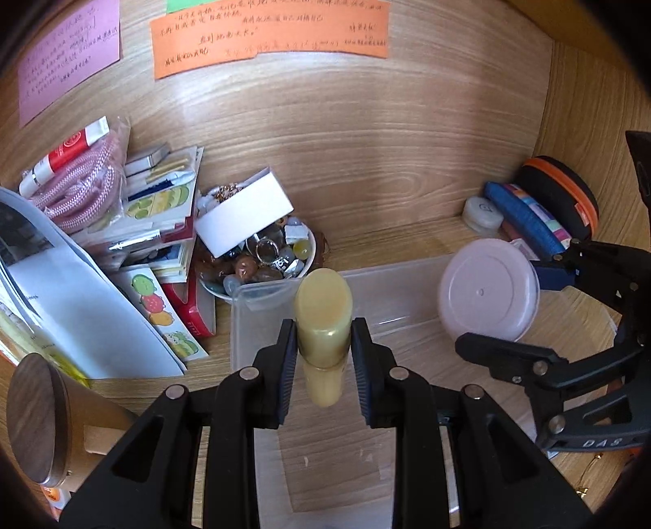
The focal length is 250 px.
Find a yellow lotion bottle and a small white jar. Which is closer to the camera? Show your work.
Yellow lotion bottle: pixel (323, 325), depth: about 9.4 cm
Small white jar: pixel (481, 212), depth: about 30.7 cm
Depths: 9.4 < 30.7
Closer to the camera: yellow lotion bottle
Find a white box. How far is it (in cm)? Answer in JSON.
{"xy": [243, 212], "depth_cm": 17.1}
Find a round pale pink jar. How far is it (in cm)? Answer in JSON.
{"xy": [488, 289], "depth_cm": 10.9}
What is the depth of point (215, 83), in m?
0.153
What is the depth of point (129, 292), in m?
0.129
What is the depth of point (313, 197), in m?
0.262
